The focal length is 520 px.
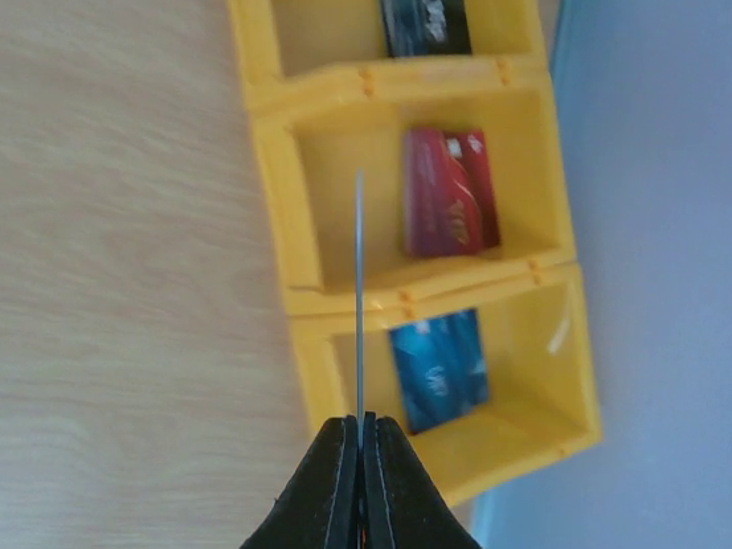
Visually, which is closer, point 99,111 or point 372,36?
point 99,111

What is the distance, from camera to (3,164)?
28.0 centimetres

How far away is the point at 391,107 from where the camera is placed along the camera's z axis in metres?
0.299

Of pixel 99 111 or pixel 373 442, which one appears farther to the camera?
pixel 99 111

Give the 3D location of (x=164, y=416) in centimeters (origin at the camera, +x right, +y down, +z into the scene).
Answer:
(-12.2, 8.6, 31.6)

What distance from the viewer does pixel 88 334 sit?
29.8 centimetres

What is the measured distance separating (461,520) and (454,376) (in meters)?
0.120

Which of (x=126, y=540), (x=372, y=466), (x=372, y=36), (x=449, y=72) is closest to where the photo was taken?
(x=372, y=466)

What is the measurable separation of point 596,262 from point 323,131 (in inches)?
8.98

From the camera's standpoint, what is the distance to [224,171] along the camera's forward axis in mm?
324

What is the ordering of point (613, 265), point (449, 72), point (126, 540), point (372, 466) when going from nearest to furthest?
point (372, 466)
point (449, 72)
point (126, 540)
point (613, 265)

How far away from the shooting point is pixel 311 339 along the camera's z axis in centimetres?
30.8

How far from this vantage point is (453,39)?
0.359 metres

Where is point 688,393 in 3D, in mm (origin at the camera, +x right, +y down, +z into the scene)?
(196, 72, 318)

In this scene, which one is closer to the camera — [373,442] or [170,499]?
[373,442]

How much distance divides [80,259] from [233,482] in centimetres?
16.6

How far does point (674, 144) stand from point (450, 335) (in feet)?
0.663

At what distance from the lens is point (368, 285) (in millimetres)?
311

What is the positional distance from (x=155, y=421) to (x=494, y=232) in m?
0.260

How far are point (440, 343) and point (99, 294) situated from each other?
0.744ft

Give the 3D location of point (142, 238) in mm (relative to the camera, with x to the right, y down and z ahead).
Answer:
(-134, -21, 307)

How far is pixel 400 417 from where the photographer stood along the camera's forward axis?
14.71 inches

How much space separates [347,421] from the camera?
0.089 meters
